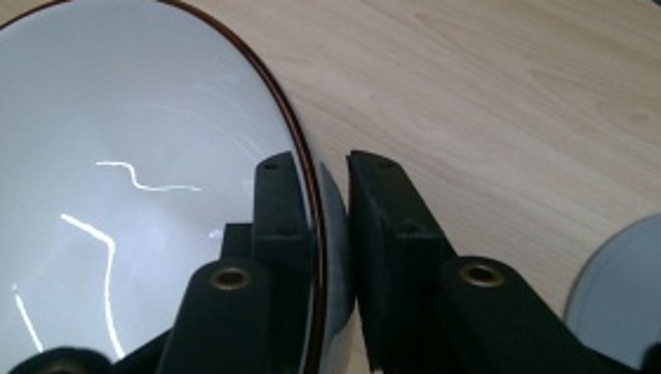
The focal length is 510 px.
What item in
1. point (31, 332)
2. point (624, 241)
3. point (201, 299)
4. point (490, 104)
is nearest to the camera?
point (201, 299)

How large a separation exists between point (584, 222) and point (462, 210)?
63mm

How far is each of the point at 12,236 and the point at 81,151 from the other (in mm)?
39

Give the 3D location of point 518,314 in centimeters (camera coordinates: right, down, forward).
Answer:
(2.3, 1.5, 6.6)

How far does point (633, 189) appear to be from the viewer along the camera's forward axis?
28.9cm

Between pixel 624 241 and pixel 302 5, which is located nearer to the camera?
pixel 624 241

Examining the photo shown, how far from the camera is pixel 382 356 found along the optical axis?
8.0 centimetres

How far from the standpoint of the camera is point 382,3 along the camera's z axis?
0.325m

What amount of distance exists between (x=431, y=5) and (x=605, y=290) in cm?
18.8

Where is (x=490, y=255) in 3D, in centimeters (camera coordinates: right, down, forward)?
(8.3, 3.6, 28.2)

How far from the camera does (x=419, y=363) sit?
0.081 meters

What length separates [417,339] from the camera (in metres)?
0.080

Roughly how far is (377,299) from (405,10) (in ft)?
0.908

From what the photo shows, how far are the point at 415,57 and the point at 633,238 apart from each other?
0.152 metres

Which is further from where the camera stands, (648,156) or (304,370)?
(648,156)

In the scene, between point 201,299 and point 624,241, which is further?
point 624,241

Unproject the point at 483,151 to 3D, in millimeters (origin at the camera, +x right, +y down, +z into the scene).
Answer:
(85, -20, 297)

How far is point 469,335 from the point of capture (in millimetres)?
63

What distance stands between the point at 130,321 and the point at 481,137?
0.697 ft

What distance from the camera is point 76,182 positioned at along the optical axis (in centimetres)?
17.1

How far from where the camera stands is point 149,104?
15.8cm

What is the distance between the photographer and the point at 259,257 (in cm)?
7.6

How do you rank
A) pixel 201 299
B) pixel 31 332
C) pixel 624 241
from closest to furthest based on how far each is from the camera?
pixel 201 299, pixel 31 332, pixel 624 241
